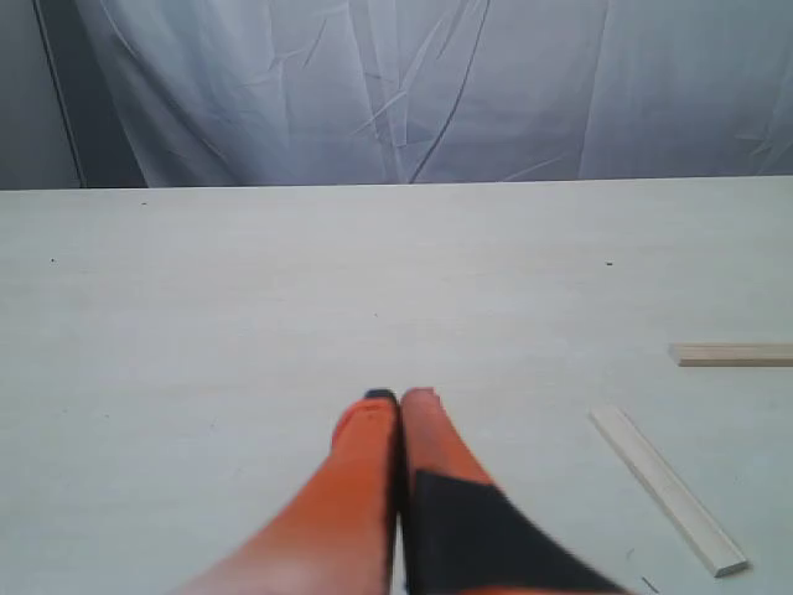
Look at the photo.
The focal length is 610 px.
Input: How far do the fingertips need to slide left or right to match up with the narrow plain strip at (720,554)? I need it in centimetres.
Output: right by 15.5 centimetres
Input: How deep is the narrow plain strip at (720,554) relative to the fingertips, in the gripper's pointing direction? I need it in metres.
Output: 0.129 metres
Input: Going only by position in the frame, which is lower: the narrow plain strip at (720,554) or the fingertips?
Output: the narrow plain strip at (720,554)
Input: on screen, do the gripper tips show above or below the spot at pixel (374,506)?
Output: above
